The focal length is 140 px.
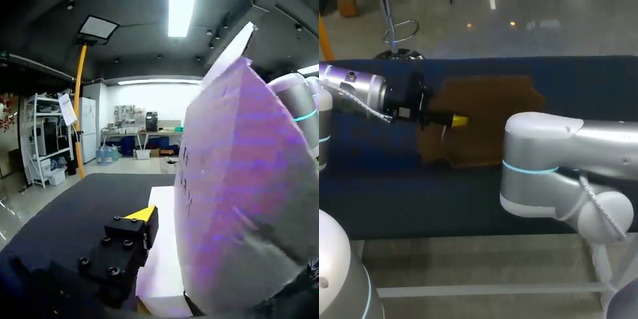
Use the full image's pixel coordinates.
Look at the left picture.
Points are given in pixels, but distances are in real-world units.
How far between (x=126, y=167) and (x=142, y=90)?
283.1 cm

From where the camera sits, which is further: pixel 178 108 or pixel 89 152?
pixel 178 108

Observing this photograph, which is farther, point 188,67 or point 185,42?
point 188,67

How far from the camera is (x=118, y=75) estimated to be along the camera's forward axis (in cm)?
406.7

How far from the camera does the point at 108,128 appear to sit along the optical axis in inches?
177.23

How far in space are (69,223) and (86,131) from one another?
4.077 m

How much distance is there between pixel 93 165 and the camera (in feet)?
11.668

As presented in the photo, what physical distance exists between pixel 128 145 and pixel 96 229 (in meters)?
4.243

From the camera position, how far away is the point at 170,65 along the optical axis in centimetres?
387.6

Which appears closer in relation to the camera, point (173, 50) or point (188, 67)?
point (173, 50)

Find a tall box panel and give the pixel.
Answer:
(247,187)

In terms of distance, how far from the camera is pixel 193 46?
2.940m

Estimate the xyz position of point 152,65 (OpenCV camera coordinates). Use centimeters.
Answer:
(-34.7, -310.2, 391.8)

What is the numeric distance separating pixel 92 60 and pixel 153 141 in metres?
3.650

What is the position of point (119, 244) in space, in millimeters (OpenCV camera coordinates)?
(-27, 52, 73)

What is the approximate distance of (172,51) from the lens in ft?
11.062

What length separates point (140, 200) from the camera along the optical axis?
1.561ft

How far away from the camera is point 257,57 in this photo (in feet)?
8.467
